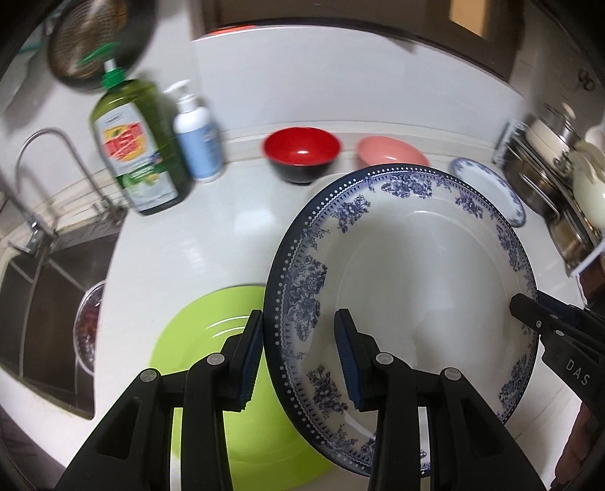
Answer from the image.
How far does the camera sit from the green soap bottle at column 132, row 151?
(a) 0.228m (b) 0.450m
a
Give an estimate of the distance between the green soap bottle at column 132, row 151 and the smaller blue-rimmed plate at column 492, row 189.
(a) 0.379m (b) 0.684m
b
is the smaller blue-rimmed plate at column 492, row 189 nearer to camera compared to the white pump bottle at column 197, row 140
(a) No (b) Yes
a
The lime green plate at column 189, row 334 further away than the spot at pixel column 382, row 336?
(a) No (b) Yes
b
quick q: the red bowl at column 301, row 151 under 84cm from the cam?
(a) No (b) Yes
b
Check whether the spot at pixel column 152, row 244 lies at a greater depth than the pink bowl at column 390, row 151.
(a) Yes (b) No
b
